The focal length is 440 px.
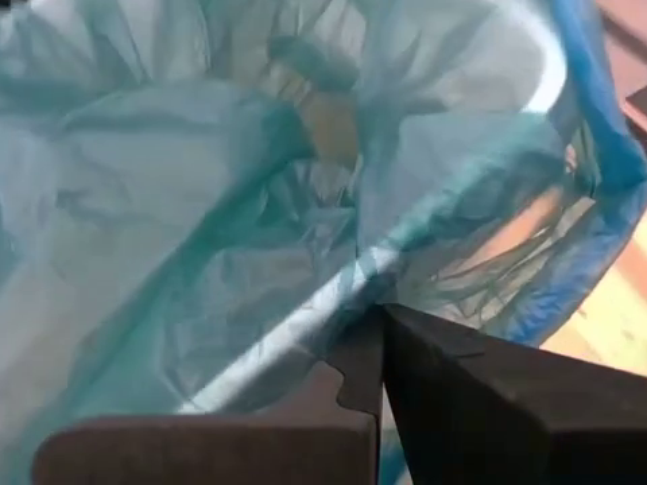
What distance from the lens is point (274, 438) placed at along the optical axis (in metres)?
0.035

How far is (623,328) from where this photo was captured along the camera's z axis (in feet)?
1.074

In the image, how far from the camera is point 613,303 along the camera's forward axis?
337 mm

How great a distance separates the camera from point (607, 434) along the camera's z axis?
0.039m

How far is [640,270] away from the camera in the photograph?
345 millimetres

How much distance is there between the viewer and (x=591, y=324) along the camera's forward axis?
0.334 m

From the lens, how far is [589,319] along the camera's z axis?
0.336m

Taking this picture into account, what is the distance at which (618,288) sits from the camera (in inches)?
13.47

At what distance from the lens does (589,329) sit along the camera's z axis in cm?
33.3
